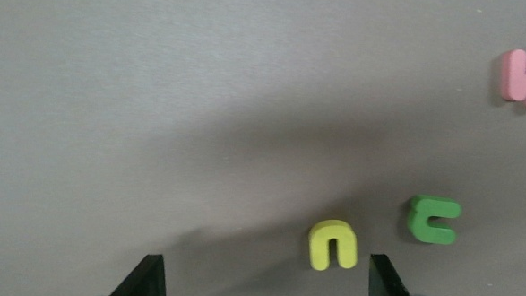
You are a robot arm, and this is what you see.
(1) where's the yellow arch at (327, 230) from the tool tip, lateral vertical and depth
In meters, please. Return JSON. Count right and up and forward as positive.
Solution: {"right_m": 0.030, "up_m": 0.010, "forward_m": 0.014}
